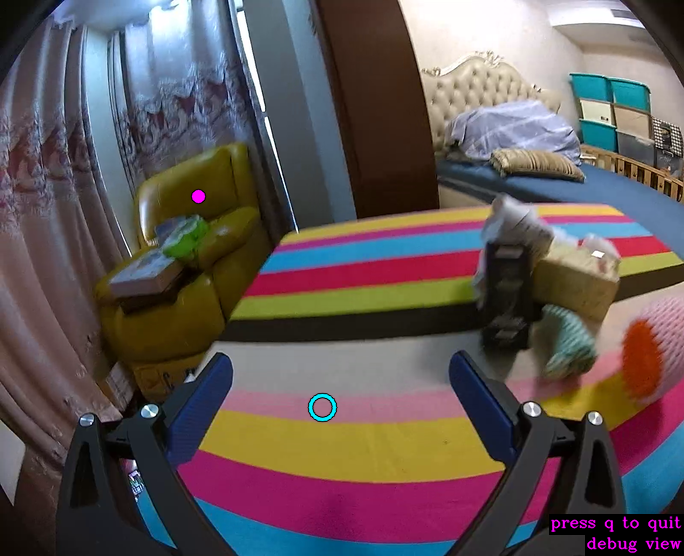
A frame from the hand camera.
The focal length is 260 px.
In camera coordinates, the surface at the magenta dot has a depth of 1.30m.
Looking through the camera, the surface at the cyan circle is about 0.19m away.
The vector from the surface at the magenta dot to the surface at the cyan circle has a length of 1.49m.
